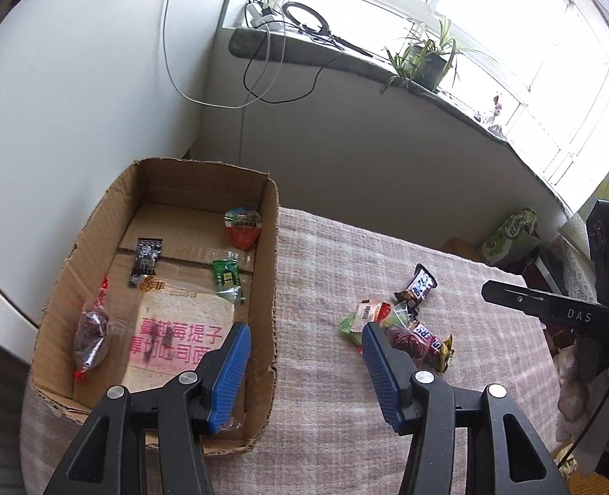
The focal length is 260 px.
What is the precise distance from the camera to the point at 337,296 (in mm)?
278

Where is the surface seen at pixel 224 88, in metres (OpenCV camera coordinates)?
(-0.196, -0.396, 0.530)

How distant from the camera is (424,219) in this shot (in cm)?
84.2

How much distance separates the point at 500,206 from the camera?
768mm

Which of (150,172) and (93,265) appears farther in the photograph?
(150,172)

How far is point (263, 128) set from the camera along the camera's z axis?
2.011 feet

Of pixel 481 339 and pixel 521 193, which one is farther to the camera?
pixel 521 193

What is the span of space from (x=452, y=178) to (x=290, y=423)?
2.651 ft

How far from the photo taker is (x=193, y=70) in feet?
1.361

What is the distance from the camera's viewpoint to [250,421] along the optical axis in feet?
0.473

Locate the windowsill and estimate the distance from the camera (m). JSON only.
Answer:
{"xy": [353, 66], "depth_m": 0.492}

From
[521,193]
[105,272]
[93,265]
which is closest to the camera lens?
[93,265]

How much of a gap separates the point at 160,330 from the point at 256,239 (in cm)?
15.3

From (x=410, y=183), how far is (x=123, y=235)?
0.747m

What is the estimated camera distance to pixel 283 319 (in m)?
0.242

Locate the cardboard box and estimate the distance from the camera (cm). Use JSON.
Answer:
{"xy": [269, 276], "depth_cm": 20.4}

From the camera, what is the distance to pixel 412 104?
1.807 ft

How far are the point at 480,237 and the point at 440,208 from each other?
0.294m

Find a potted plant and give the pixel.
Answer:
[427,62]

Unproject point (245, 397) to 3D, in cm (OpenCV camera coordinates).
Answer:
(-4.6, 11.6, 17.3)
